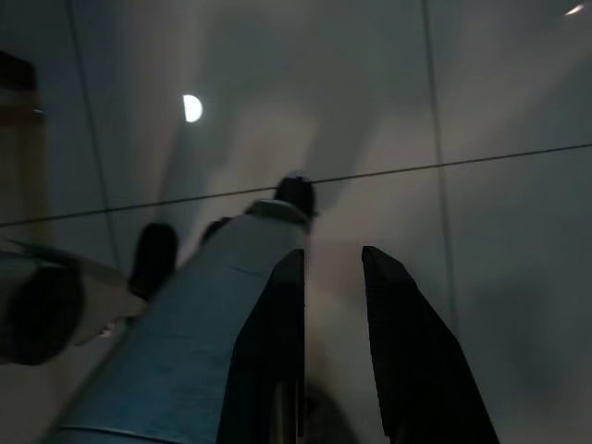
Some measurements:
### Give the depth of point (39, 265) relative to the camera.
0.331 m

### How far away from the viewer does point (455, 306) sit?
0.657 m

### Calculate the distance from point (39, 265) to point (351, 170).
0.454 m

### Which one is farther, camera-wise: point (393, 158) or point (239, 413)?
point (393, 158)

